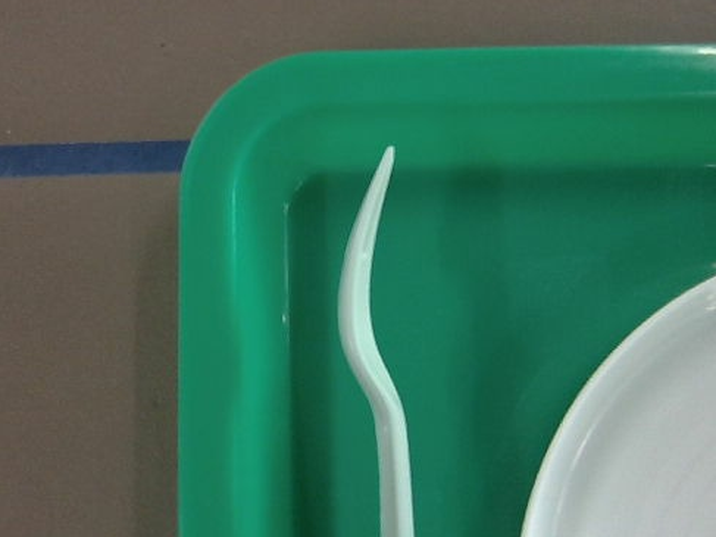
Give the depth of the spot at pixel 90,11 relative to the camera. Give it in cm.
approx. 22.2 centimetres
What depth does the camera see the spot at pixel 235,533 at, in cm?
approx. 17.7 centimetres
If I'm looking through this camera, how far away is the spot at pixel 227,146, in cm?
approx. 18.4 centimetres
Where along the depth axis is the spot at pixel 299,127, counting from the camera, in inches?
approx. 7.4 inches
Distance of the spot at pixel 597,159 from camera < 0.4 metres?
yes
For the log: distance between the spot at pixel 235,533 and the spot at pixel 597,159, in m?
approx. 0.136 metres
